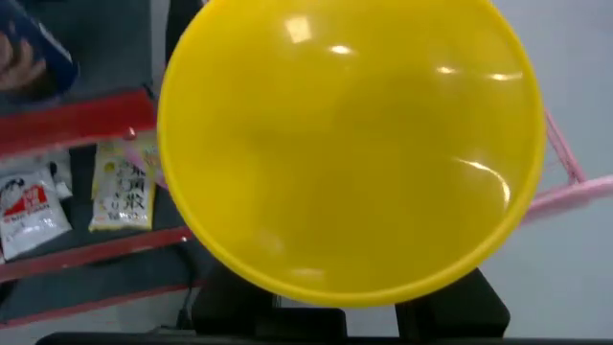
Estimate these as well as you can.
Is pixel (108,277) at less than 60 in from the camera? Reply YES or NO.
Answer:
YES
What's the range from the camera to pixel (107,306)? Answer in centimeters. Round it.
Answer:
About 106 cm from the camera.
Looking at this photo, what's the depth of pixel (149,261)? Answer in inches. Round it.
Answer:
That's 42 in.
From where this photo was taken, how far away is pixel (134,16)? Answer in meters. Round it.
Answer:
Close to 0.32 m.
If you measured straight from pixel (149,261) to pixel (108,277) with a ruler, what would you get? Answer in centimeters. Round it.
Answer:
Estimated: 14 cm.
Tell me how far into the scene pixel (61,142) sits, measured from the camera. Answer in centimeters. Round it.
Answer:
The camera is 30 cm from pixel (61,142).
